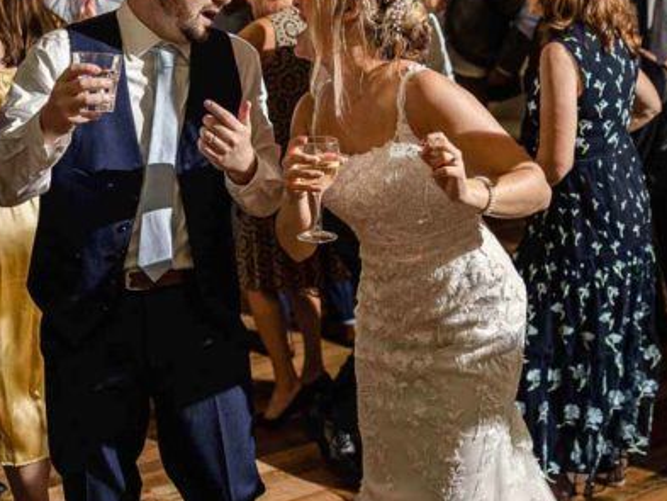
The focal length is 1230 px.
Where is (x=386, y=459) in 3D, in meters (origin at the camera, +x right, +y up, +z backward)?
(0.11, -0.45, -2.72)

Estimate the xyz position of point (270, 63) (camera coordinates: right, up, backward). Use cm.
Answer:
(-23, 67, -439)

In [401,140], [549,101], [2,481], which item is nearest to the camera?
[401,140]

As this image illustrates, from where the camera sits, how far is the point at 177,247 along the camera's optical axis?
98.3 inches

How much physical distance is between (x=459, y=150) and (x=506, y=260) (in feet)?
0.87

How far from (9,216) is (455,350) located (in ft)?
4.78

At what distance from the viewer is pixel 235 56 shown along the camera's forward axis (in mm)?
2558

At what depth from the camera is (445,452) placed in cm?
266

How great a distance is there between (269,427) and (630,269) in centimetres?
141

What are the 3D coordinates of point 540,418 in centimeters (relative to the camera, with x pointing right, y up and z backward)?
(62, -50, -381)

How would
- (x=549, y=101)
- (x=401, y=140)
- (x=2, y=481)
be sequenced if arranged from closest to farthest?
(x=401, y=140), (x=549, y=101), (x=2, y=481)

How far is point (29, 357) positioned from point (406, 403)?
4.59ft

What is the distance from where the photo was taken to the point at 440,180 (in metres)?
2.52

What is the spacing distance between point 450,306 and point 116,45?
2.92 feet

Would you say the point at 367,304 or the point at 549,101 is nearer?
the point at 367,304

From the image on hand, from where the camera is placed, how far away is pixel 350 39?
2720mm

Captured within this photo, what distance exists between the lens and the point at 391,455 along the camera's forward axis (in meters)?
2.71

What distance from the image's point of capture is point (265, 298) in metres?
4.49

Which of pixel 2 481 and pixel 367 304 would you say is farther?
pixel 2 481

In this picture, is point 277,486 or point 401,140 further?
point 277,486

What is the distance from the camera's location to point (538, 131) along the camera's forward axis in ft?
11.7

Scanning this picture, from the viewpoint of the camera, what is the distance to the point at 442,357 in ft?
8.75

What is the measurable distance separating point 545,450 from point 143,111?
1.88 meters
